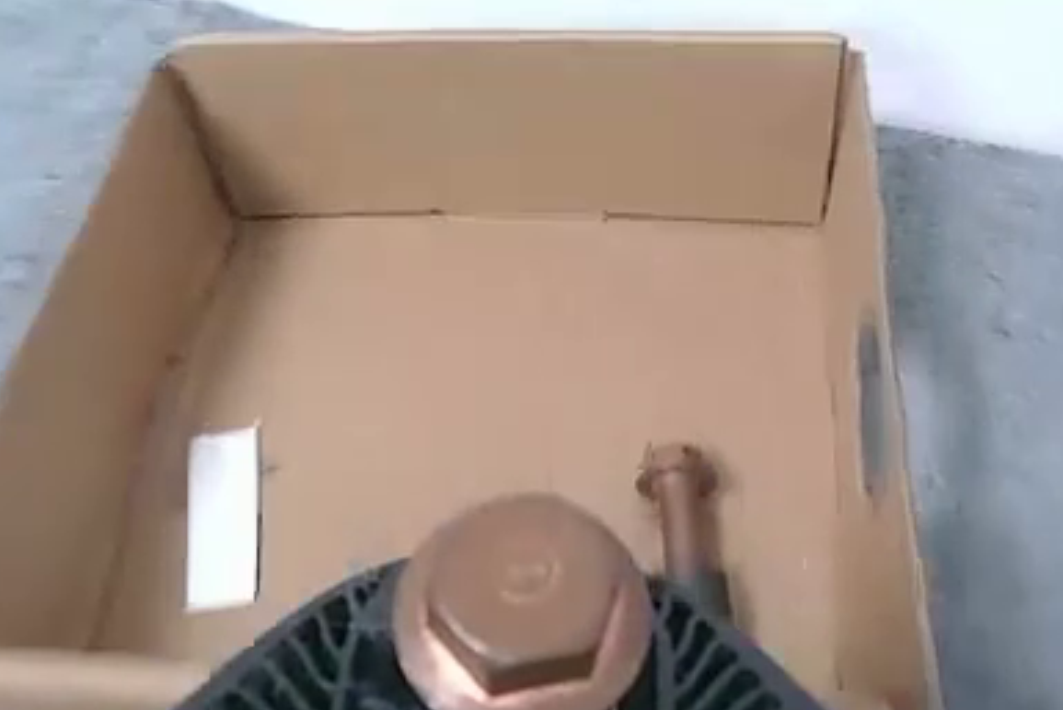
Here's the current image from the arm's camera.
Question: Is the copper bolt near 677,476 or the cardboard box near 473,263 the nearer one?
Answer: the copper bolt

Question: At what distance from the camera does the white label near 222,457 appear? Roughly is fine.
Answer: 13 in

